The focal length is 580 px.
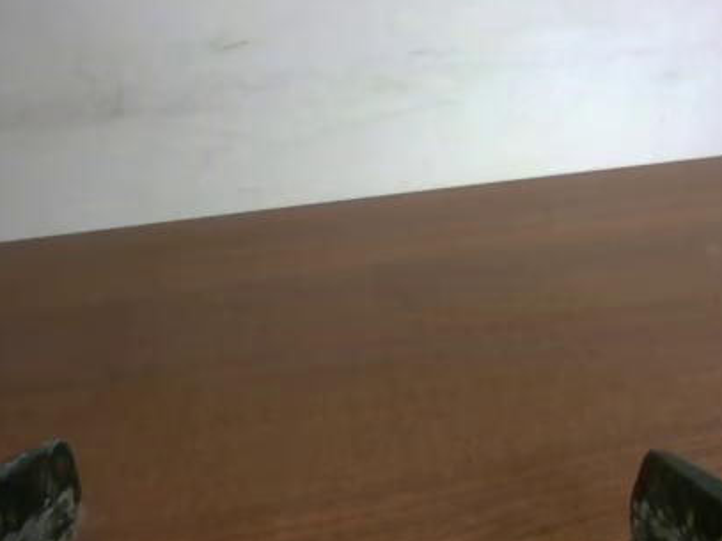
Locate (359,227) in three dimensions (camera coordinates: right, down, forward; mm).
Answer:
(-2, -42, 569)

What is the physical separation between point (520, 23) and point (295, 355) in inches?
15.63

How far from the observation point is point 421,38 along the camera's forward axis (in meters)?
0.560

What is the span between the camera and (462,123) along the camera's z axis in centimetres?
60.6

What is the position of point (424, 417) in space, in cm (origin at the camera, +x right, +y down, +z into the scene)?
(3.8, 8.7, 34.1)

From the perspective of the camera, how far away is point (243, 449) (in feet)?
1.084

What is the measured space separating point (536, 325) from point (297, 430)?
185 mm

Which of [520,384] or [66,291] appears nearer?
[520,384]

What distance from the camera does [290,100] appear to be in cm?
57.6

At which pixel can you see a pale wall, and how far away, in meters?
[329, 75], 0.568 meters

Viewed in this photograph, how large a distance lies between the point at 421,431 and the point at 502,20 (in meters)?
0.420

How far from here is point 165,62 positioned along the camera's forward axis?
0.547 metres

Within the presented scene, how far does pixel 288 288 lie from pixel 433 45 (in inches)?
11.11

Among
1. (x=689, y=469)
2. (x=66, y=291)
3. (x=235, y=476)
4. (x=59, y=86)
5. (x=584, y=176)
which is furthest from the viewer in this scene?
(x=584, y=176)

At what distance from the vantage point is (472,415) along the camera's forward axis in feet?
1.111

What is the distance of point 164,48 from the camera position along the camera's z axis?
0.541 meters

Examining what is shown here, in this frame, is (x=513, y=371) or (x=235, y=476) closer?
(x=235, y=476)

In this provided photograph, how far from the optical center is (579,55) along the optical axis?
583 millimetres
